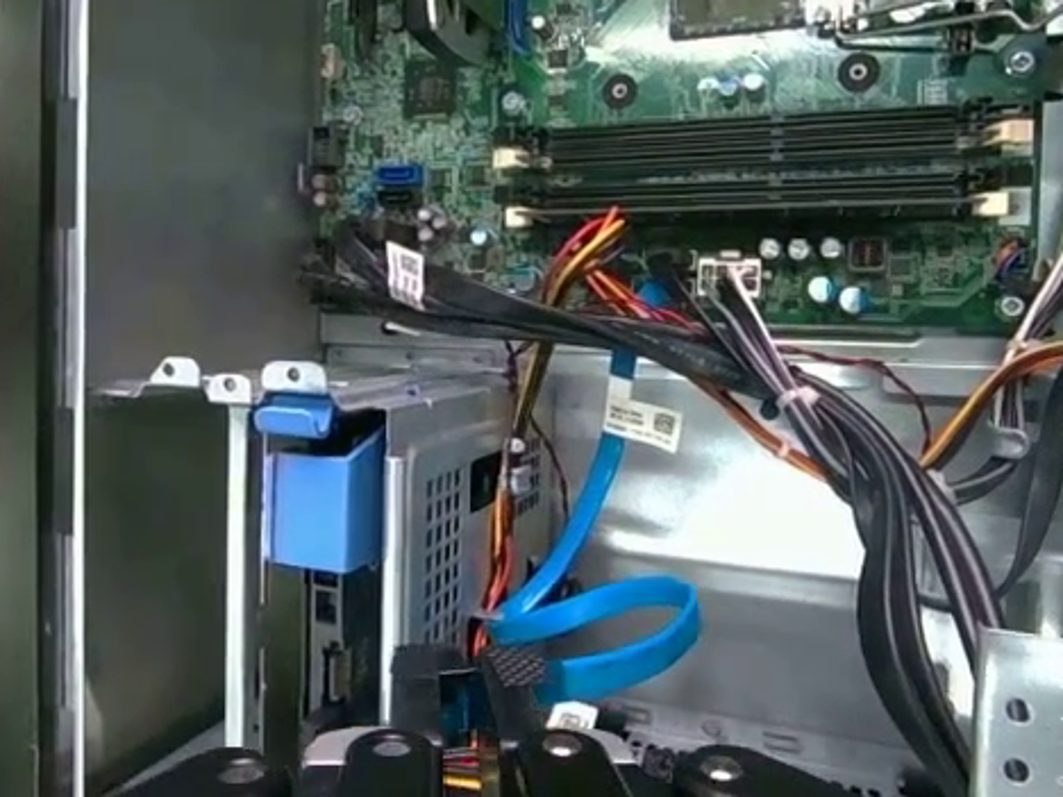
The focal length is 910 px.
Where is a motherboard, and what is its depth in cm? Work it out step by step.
Pixel: (712, 12)
Opposite edges: (324, 53), (1058, 59)
Apparent span = √((1058 − 324)² + (59 − 53)²) = 734 px
Real span ≈ 24.5 cm
Depth = focal length × real span / apparent span = 910 × 24.5 / 734 = 30.4 cm
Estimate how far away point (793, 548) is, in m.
0.307
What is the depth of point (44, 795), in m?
0.223
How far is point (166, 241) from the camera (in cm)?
26.2
